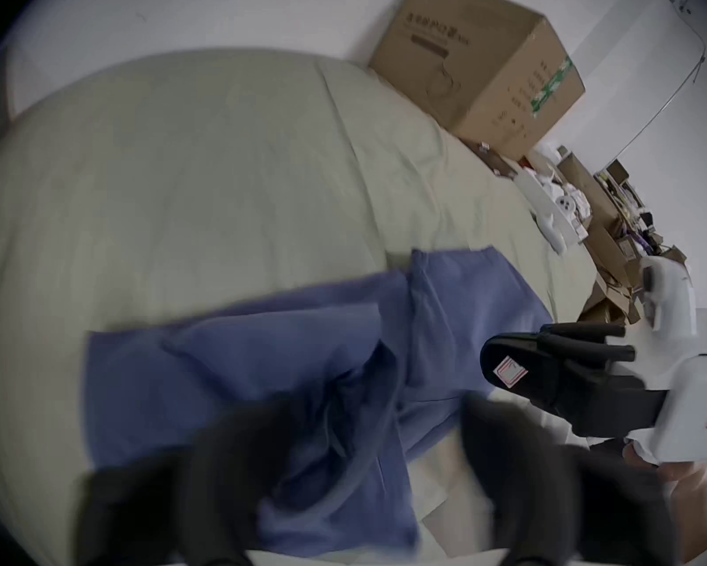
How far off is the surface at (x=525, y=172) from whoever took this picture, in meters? 0.594 m.
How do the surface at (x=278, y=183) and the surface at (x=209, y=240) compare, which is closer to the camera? The surface at (x=209, y=240).
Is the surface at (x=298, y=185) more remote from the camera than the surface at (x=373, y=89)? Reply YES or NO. NO.
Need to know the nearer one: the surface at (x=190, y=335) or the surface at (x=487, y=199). The surface at (x=190, y=335).
